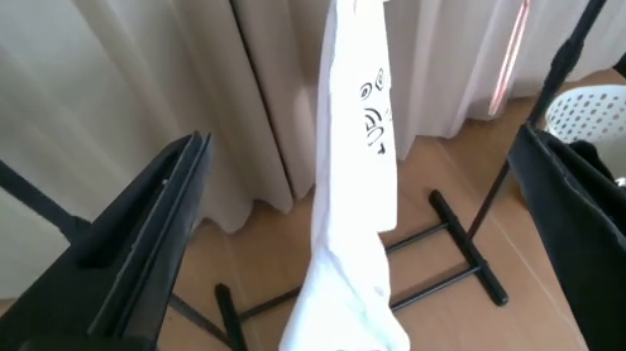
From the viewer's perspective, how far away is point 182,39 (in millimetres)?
809

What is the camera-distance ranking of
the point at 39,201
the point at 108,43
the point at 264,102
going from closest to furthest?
1. the point at 39,201
2. the point at 108,43
3. the point at 264,102

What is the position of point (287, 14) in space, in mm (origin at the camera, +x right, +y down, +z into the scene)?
(-52, -333, 841)

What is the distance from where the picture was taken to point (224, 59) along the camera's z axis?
2.687 ft

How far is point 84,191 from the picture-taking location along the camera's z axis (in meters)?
1.064

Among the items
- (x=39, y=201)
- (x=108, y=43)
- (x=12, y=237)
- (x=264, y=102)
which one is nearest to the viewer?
(x=39, y=201)

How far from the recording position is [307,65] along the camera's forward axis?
96.7 cm

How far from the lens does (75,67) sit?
763 millimetres

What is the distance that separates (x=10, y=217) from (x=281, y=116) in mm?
720

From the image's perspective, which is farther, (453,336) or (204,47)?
(453,336)

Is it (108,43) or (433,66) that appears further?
(433,66)

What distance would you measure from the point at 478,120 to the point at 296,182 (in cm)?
75.5

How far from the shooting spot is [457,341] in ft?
3.748

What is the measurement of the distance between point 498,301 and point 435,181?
434 millimetres

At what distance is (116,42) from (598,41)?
1514mm

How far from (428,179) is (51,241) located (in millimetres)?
1167

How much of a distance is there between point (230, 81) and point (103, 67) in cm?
23.9

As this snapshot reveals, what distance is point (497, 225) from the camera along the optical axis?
4.277ft

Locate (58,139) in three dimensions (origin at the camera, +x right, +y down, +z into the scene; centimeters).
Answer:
(-53.9, -7.7, 89.3)

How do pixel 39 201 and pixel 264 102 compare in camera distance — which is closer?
pixel 39 201

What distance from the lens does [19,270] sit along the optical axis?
4.099 ft

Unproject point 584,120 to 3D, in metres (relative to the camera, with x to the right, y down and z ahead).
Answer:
(0.868, -0.175, 1.269)

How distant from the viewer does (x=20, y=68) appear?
718 millimetres
